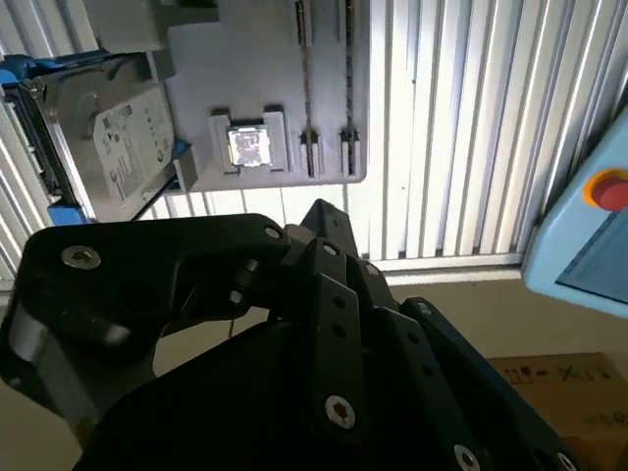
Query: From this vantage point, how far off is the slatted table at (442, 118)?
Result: 34.6cm, roughly.
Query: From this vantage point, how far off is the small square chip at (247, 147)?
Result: 34.1cm, roughly.
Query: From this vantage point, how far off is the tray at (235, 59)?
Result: 31.4cm, roughly.
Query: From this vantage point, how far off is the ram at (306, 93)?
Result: 32.7cm, roughly.
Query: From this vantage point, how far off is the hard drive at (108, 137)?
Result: 24.4cm, roughly.
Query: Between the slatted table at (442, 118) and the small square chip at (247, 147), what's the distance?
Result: I'd say 17.5cm.
